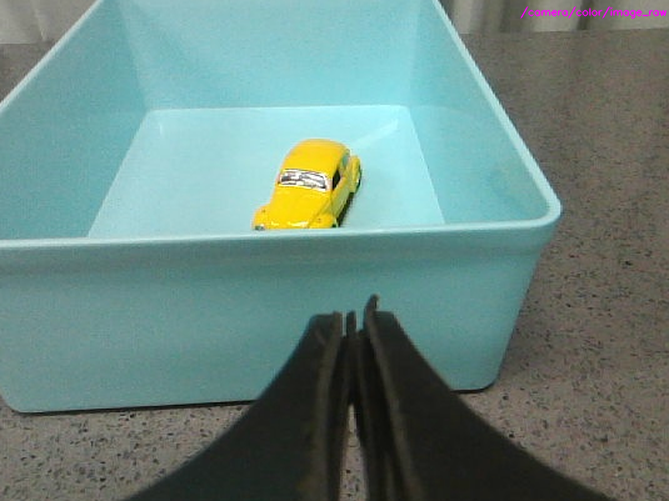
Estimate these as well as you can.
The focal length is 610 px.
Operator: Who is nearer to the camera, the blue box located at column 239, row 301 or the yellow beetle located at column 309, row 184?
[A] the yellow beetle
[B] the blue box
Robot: B
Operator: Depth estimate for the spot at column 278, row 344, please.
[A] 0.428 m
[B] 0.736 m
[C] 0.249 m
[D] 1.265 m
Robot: C
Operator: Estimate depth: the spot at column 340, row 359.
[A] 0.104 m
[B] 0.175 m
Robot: A
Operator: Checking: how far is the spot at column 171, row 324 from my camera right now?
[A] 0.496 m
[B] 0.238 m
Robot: B
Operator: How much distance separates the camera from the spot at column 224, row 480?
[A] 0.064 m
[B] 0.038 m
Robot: A
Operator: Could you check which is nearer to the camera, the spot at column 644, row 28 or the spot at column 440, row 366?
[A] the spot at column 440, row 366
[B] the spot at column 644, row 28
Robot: A
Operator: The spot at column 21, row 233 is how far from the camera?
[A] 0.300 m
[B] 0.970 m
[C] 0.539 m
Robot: A
